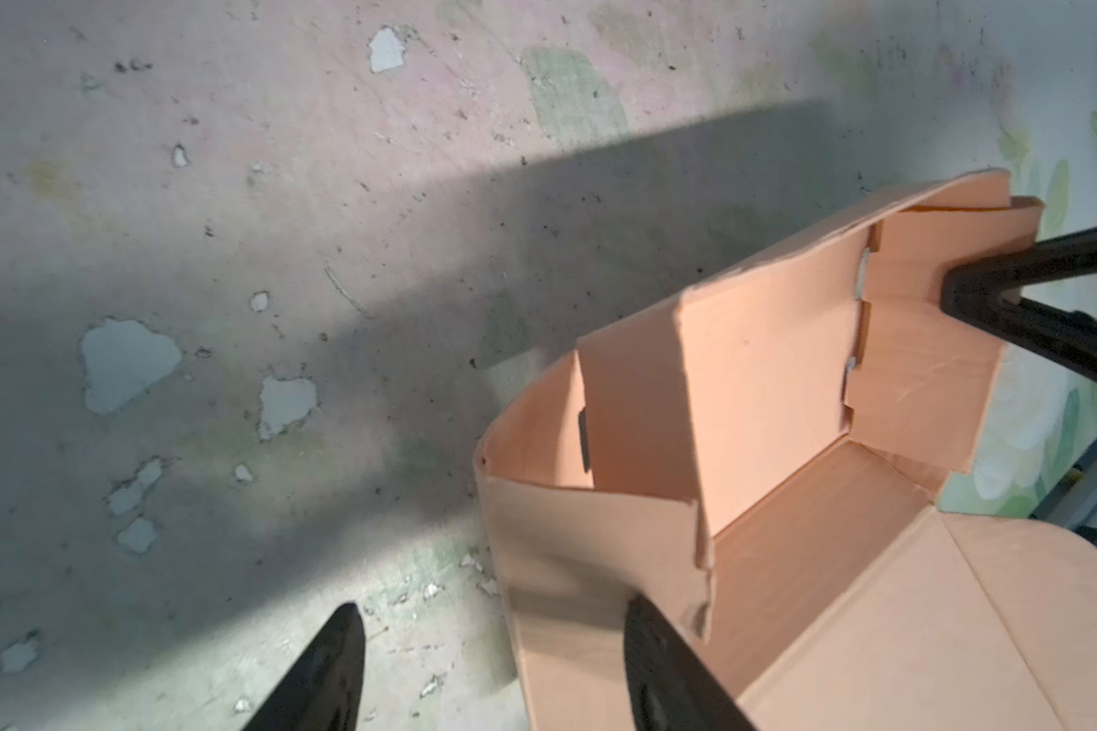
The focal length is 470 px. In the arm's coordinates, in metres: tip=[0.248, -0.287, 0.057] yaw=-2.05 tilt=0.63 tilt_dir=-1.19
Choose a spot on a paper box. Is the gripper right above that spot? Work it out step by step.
Paper box: at (721, 464)
Going straight down, the gripper lands at: (415, 536)
Offset right in the picture ≈ 0.108 m
Offset up in the picture ≈ 0.012 m
Picture right, in the arm's axes = (cos(yaw), sin(yaw)) = (cos(-2.05), sin(-2.05)) = (-0.461, -0.887)
Picture up, in the arm's axes = (-sin(yaw), cos(yaw)) = (0.887, -0.461)
Move = offset right · picture right + offset up · picture up = 0.108 · (-0.461, -0.887) + 0.012 · (0.887, -0.461) = (-0.039, -0.101) m
New position = tip + move = (0.248, -0.287) + (-0.039, -0.101) = (0.209, -0.388) m
Distance to move = √((-0.039)² + (-0.101)²) = 0.108 m
Lined up (within 0.02 m)? 0.108 ≥ 0.02, so no
